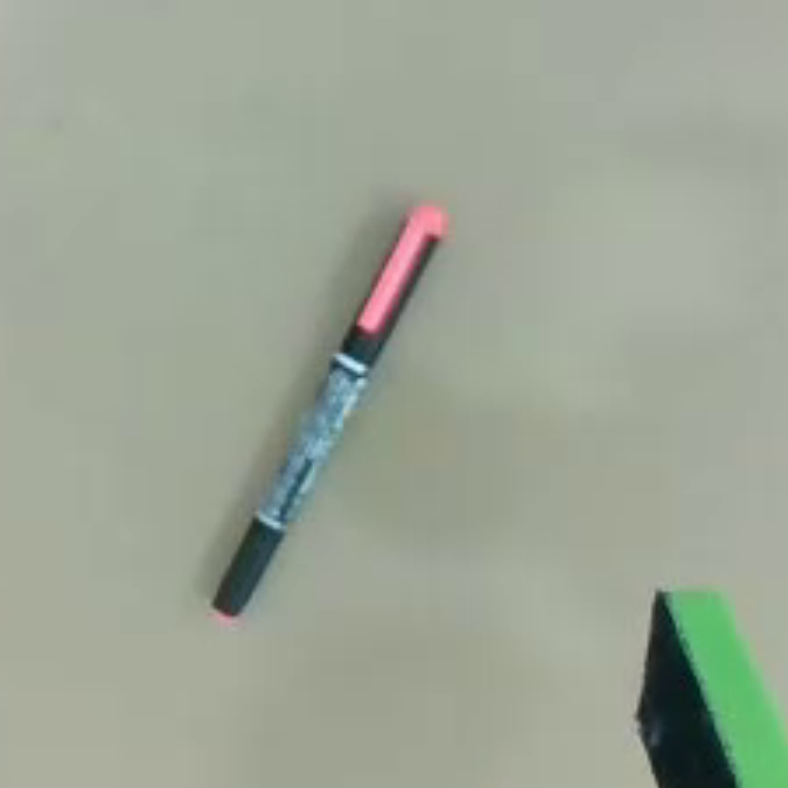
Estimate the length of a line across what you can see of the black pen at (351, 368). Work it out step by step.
Physical span ≈ 13.4 cm
Endpoints: (224, 613), (434, 209)
Span in pixels = √((434 - 224)² + (613 - 209)²) = 455 px
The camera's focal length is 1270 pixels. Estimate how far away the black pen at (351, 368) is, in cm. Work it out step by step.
Depth = focal length · physical span / span in pixels = 1270 · 13.4 / 455 = 37.4 cm
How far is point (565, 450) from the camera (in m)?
0.36
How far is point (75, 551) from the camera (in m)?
0.38
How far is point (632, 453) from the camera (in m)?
0.36
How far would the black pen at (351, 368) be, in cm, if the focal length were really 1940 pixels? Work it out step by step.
Depth = focal length · physical span / span in pixels = 1940 · 13.4 / 455 = 57.1 cm
